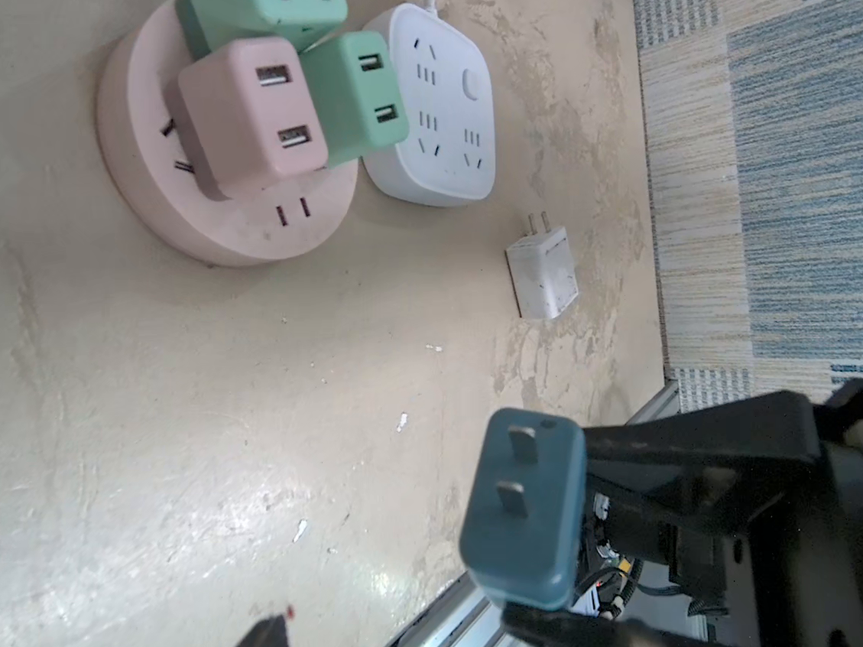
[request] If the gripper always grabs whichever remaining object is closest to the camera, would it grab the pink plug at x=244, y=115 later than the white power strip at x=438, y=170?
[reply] no
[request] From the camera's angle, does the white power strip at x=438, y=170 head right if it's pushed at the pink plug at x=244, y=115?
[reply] no
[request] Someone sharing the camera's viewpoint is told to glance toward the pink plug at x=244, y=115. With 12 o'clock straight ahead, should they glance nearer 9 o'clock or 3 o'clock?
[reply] 9 o'clock
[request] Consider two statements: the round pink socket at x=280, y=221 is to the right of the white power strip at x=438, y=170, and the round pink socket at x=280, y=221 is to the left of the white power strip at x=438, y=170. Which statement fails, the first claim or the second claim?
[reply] the first claim
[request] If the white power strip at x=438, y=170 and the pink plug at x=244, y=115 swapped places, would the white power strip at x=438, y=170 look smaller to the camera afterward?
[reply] no
